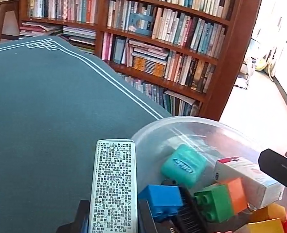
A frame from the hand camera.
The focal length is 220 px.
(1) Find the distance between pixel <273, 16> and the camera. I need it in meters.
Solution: About 3.548 meters
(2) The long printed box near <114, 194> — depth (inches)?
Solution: About 4.1 inches
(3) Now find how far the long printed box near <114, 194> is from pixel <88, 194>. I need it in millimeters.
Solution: About 99 millimeters
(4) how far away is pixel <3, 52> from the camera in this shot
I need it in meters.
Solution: About 0.409 meters
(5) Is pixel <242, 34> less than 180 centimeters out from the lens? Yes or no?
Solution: Yes
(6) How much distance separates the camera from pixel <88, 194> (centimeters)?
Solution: About 19.0 centimeters
